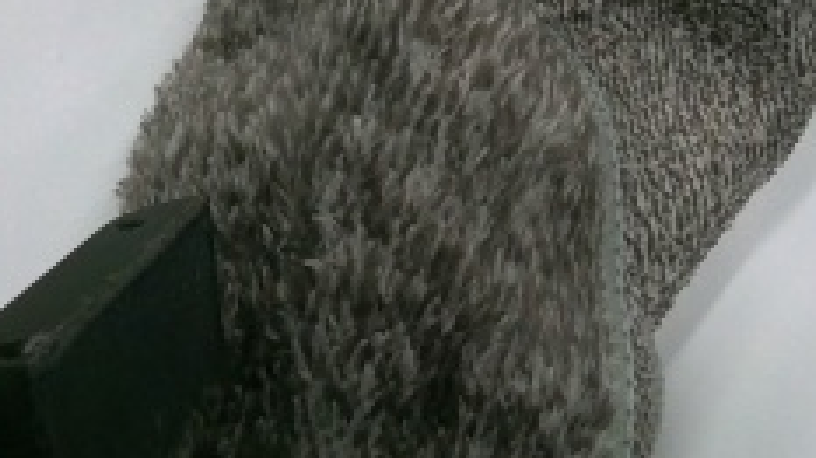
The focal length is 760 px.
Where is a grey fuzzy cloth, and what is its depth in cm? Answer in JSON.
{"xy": [492, 89], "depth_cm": 10.5}
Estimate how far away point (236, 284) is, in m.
0.100
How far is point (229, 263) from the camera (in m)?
0.102
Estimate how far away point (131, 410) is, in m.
0.072
